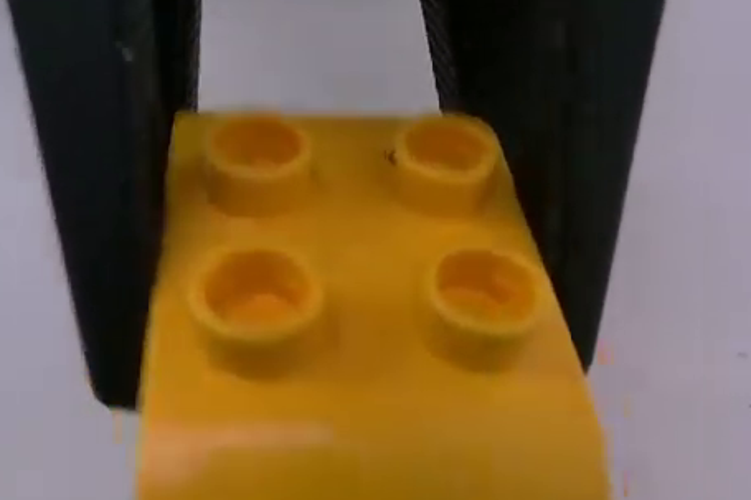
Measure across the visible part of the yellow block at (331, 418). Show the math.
True size ≈ 3.1 cm
Edges: (140, 424), (595, 412)
Size in the image = √((595 - 140)² + (424 - 412)²) = 455 px
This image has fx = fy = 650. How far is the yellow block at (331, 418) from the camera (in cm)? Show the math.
Depth = focal length · true size / size in the image = 650 · 3.1 / 455 = 4.4 cm
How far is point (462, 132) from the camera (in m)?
0.060
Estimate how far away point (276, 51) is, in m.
0.196
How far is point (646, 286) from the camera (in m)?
0.139
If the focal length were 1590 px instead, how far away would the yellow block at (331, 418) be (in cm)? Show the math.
Depth = focal length · true size / size in the image = 1590 · 3.1 / 455 = 10.8 cm
